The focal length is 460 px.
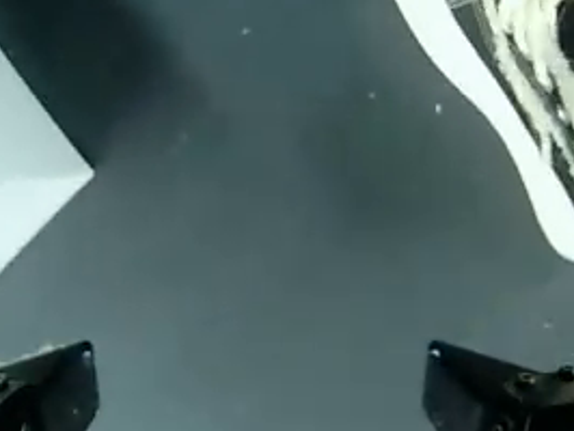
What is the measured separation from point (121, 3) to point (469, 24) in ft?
0.636

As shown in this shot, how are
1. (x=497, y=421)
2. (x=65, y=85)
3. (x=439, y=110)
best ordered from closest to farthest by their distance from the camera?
(x=497, y=421) < (x=65, y=85) < (x=439, y=110)

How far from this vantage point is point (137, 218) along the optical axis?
0.248 metres

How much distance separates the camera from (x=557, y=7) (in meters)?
0.176

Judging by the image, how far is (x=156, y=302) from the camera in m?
0.254

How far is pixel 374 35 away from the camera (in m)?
0.250

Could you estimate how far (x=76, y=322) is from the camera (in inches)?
9.86

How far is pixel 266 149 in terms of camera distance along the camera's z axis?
0.251 metres

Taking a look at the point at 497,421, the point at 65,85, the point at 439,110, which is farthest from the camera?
the point at 439,110

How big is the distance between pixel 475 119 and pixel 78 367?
254mm

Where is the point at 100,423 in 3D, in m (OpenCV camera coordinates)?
(-0.120, 0.138, 0.259)

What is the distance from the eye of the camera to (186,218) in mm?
251

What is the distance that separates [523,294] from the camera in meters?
0.279

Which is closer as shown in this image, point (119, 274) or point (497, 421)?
point (497, 421)

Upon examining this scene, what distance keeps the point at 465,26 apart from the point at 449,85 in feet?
0.167

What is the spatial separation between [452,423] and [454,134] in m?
0.205

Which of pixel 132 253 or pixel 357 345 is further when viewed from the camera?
pixel 357 345

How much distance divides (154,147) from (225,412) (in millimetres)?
167

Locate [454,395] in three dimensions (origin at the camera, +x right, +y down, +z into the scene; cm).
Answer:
(3.7, 4.0, 9.1)

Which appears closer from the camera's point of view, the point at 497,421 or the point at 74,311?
the point at 497,421

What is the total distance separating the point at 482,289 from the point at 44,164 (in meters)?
0.264

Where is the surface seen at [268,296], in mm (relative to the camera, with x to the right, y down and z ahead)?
(-10, 47, 260)

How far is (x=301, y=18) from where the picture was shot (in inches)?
9.62
